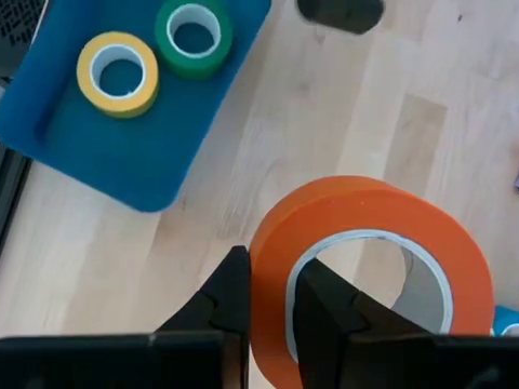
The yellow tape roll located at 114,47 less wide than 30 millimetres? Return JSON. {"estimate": false}
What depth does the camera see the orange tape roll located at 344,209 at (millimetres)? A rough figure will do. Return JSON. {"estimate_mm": 89}
